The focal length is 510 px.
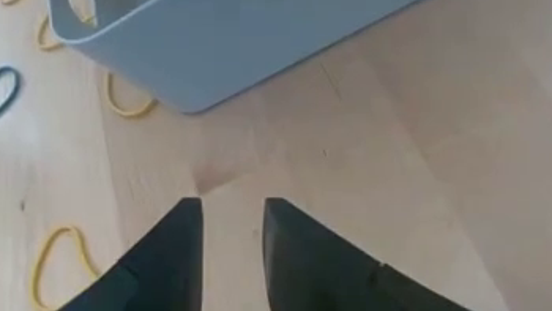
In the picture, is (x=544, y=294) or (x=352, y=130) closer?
(x=544, y=294)

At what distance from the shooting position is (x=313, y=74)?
0.242 m

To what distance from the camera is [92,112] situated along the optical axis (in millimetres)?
289

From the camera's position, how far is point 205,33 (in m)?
0.205

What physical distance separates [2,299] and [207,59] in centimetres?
17.2

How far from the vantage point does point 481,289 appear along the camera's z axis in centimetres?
18.4

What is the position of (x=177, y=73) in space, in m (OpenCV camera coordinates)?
(-0.044, -0.036, 0.222)

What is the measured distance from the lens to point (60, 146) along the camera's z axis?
0.288 metres

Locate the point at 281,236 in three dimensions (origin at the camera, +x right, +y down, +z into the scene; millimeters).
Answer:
(1, 15, 101)

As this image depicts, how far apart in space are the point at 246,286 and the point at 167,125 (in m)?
0.096

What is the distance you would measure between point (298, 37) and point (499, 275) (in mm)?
119

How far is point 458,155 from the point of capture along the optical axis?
0.204 metres

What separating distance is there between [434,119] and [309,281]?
144 mm

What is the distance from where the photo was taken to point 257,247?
21.9cm

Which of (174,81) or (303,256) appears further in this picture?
(174,81)

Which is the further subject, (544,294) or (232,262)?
(232,262)

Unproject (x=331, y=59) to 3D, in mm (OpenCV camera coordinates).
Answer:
(24, -44, 241)

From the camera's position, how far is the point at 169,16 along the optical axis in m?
0.190

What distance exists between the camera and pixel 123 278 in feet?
0.221

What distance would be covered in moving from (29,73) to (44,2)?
2.53 inches

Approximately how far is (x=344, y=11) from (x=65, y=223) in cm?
17.6

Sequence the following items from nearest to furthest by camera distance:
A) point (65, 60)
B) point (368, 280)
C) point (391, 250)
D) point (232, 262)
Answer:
1. point (368, 280)
2. point (391, 250)
3. point (232, 262)
4. point (65, 60)

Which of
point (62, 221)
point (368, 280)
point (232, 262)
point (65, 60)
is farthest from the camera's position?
point (65, 60)
